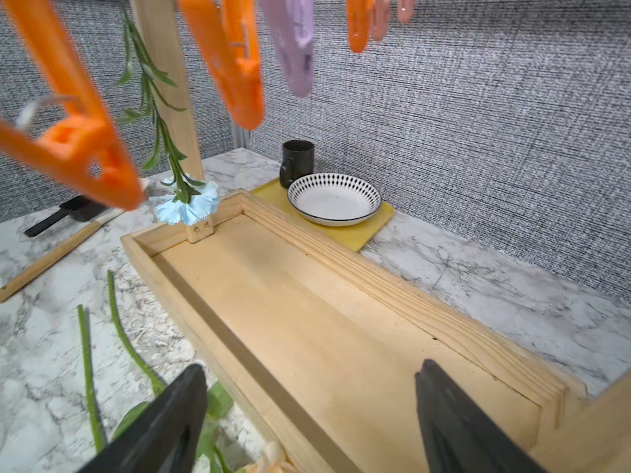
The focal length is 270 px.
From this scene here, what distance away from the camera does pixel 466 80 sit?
0.460 m

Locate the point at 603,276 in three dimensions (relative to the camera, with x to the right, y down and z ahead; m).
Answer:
(0.444, 0.058, 0.419)

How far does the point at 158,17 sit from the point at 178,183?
0.211m

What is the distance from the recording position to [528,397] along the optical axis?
0.309m

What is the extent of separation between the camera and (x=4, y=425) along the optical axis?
266 mm

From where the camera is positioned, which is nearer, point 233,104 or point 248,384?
point 233,104

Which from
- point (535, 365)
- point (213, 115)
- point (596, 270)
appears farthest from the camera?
point (213, 115)

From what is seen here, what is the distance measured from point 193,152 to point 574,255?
633 millimetres

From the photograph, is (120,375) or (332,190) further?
(332,190)

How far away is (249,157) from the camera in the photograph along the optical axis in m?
0.847

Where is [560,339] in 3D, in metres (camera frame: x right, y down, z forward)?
(0.344, 0.135, 0.383)

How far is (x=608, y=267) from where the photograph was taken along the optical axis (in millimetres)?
412

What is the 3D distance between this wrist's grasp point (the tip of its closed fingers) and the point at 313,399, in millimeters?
237

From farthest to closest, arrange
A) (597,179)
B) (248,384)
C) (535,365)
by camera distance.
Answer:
1. (597,179)
2. (535,365)
3. (248,384)

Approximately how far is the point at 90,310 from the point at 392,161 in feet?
2.001

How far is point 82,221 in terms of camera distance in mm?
537

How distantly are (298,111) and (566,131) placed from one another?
0.592m

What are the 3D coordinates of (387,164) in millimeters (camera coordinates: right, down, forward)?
(166, -158, 619)

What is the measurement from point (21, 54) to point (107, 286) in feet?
1.605

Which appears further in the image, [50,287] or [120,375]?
[50,287]

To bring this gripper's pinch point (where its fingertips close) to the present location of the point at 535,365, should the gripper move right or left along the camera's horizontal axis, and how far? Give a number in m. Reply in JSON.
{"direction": "right", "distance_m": 0.244}

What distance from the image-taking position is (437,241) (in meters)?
0.552

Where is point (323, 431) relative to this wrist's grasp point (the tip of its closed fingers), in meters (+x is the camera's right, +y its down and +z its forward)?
(0.009, 0.139, 0.181)

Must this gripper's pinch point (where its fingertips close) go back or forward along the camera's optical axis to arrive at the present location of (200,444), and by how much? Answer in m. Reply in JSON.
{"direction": "forward", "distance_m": 0.165}

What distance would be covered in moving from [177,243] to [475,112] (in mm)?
581

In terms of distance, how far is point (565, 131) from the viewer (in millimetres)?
397

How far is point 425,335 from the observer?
370mm
